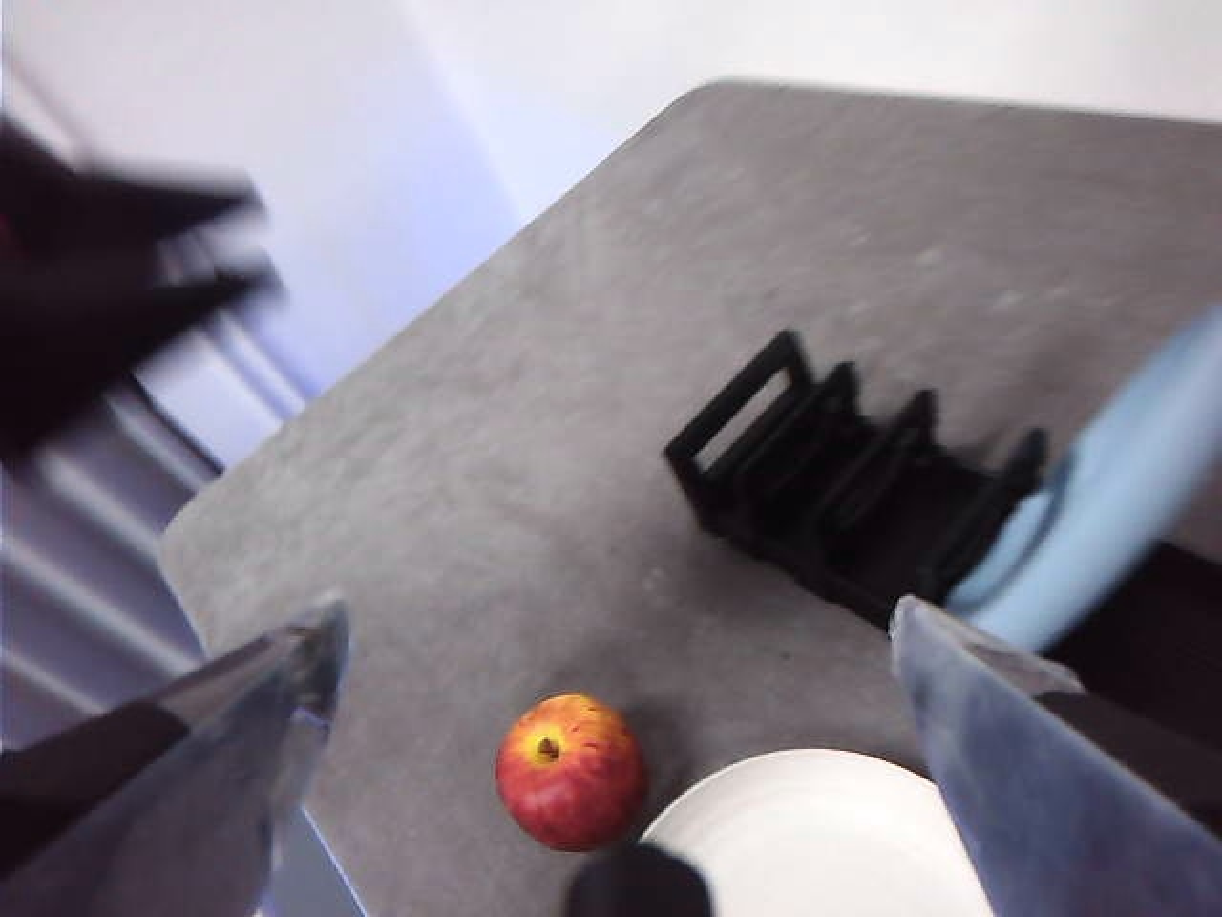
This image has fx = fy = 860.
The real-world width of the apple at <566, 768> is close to 3 inches.
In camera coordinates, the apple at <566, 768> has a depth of 16 inches.
